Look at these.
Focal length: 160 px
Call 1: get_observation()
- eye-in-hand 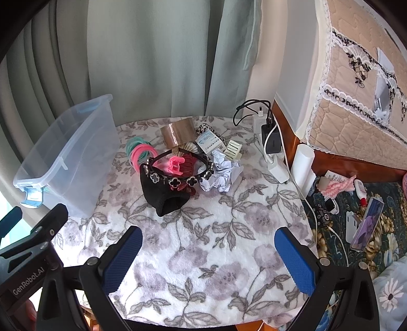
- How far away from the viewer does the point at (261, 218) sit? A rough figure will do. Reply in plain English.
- It's about 28 centimetres away.
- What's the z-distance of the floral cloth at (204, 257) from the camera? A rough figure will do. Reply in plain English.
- Somewhere near 23 centimetres.
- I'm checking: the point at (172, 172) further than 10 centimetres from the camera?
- Yes.
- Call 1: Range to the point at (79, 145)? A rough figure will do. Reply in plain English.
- Looks like 23 centimetres.
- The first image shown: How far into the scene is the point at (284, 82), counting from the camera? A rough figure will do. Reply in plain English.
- Estimated at 35 centimetres.
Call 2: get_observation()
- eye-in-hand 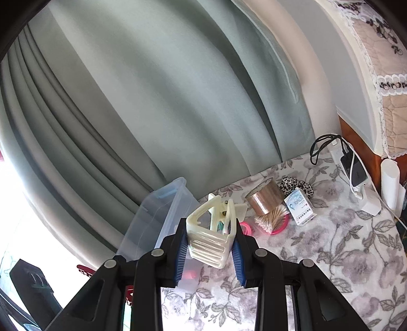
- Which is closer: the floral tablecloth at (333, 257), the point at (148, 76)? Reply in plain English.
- The floral tablecloth at (333, 257), it seems.
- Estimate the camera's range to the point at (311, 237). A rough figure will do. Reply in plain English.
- It's 24 centimetres away.
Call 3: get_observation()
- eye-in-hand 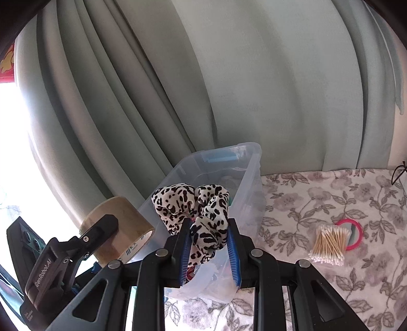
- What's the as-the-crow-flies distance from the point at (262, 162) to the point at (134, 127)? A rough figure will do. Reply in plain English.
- That's roughly 34 centimetres.
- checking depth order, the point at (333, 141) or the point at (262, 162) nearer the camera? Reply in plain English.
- The point at (333, 141), it seems.
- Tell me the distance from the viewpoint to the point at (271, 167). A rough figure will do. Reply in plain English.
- I'd say 41 centimetres.
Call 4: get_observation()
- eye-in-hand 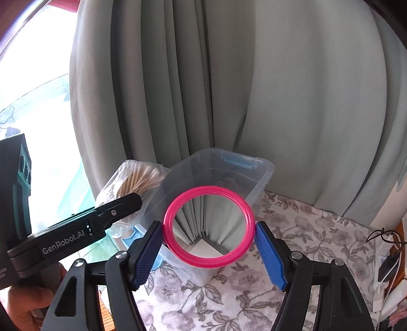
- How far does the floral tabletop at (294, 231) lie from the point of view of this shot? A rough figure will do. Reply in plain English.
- Maybe 34 centimetres.
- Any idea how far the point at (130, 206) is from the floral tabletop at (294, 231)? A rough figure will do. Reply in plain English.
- The distance is about 39 centimetres.
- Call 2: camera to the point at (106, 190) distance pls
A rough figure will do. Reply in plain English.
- 47 centimetres from the camera.
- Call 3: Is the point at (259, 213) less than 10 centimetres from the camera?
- No.
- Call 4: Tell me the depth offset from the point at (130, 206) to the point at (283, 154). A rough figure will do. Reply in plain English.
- That's about 23 centimetres.
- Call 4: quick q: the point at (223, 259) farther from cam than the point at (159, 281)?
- No.
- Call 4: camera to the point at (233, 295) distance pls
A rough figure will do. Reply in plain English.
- It's roughly 23 centimetres from the lens.
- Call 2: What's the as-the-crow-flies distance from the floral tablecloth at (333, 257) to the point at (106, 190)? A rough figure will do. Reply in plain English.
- Around 64 centimetres.
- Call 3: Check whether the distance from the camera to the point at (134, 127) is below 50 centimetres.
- Yes.
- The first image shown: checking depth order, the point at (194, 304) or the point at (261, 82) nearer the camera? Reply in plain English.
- The point at (194, 304) is closer.
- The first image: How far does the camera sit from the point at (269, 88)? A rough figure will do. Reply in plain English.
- It's 44 centimetres away.
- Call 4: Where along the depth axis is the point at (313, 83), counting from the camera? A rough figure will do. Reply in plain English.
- It's roughly 24 centimetres from the lens.
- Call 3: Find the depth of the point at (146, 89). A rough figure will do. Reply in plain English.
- Roughly 36 centimetres from the viewpoint.
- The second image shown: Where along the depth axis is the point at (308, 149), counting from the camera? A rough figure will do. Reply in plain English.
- Depth: 42 centimetres.
